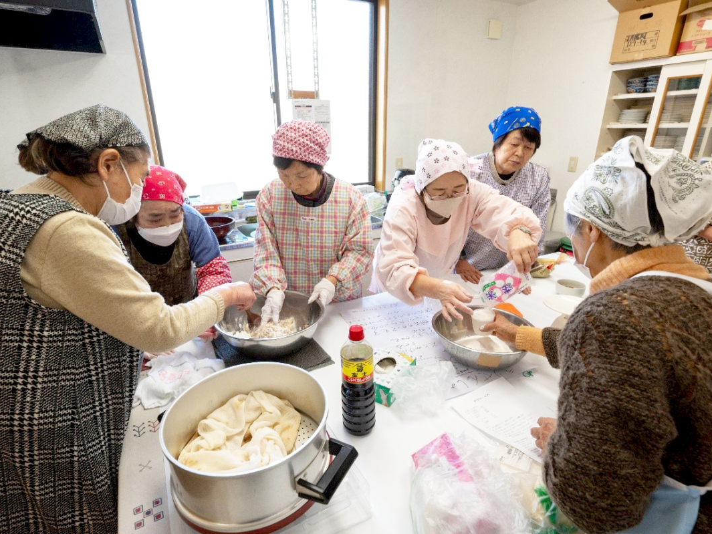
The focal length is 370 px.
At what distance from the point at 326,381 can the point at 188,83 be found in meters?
2.94

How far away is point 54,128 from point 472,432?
3.85ft

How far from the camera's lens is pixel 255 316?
4.57 feet

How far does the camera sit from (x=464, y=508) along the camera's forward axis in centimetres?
66

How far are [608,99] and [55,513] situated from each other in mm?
4298

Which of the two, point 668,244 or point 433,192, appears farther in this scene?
point 433,192

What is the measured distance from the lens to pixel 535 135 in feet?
6.60

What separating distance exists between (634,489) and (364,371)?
497mm

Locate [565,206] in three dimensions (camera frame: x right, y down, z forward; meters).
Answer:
(0.51, -0.15, 0.89)

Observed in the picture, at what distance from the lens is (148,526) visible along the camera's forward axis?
0.70m

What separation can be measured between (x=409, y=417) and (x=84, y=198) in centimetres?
96

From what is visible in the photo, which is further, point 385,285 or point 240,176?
point 240,176

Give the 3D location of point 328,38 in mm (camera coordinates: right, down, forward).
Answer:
(-246, -2056, 3327)

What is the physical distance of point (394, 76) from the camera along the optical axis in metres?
3.50

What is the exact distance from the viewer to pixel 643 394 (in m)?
0.54

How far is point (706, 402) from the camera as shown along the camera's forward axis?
551 millimetres

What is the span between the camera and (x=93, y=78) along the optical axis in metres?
2.53

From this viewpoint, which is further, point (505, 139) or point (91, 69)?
point (91, 69)

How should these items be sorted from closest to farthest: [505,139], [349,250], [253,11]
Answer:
[349,250] < [505,139] < [253,11]

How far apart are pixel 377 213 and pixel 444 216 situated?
1.82 metres

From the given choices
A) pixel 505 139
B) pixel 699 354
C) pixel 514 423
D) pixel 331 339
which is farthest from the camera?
pixel 505 139

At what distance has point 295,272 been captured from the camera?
64.3 inches

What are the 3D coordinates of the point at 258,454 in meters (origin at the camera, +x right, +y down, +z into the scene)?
(-0.19, 0.36, 0.71)
